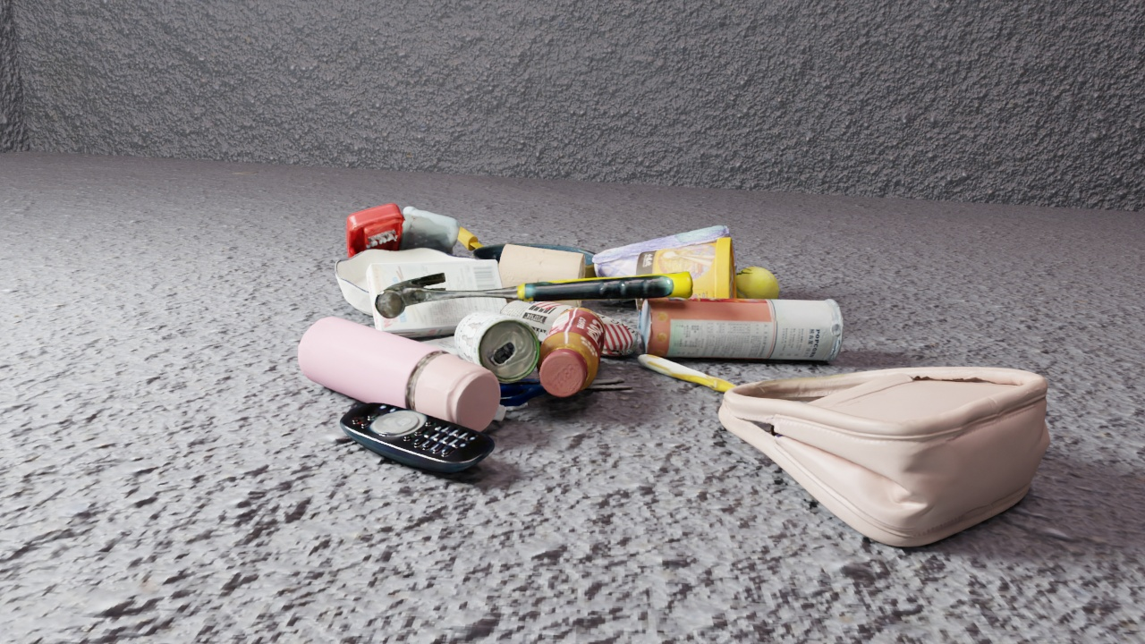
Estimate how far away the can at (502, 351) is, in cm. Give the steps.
Edge pixels: (454, 343), (540, 343)
Physical size across the line of sight ≈ 7.9 cm
Size in the image = 540 - 454 = 86 px
Focal length ≈ 820 px
Distance from the camera = focal length · physical size / size in the image = 820 · 7.9 / 86 = 75.3 cm
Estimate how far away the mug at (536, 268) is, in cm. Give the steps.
Edge pixels: (497, 266), (583, 255)
Physical size across the line of sight ≈ 11.6 cm
Size in the image = √((583 - 497)² + (266 - 255)²) = 87 px
Distance from the camera = focal length · physical size / size in the image = 820 · 11.6 / 87 = 109.3 cm
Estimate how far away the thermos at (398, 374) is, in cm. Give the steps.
Edge pixels: (298, 344), (499, 404)
Physical size across the line of sight ≈ 18.4 cm
Size in the image = √((499 - 298)² + (404 - 344)²) = 210 px
Distance from the camera = focal length · physical size / size in the image = 820 · 18.4 / 210 = 71.8 cm
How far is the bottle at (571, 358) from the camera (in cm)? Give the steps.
Edge pixels: (579, 307), (561, 397)
Physical size across the line of sight ≈ 8.7 cm
Size in the image = √((579 - 561)² + (397 - 307)²) = 92 px
Distance from the camera = focal length · physical size / size in the image = 820 · 8.7 / 92 = 77.5 cm
